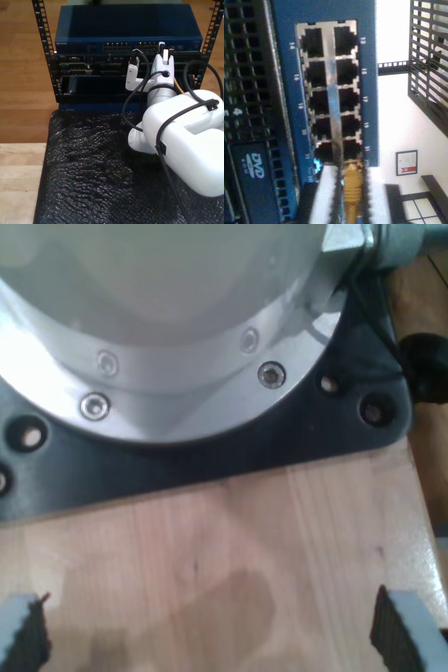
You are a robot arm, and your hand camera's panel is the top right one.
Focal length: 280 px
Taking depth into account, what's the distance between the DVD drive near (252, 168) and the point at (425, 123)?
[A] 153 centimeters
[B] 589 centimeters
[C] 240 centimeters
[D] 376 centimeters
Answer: D
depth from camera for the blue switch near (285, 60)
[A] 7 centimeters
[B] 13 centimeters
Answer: B
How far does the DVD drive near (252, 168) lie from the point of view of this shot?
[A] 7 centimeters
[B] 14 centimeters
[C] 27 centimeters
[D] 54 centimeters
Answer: B
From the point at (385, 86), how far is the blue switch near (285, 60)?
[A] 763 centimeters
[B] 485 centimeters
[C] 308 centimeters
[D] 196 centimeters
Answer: C
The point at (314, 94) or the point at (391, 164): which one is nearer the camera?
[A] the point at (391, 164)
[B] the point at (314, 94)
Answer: B
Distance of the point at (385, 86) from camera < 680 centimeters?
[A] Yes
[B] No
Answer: A
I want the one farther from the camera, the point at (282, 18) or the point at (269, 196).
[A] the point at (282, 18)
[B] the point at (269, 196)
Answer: B
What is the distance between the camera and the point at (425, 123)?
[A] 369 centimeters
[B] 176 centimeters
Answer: A
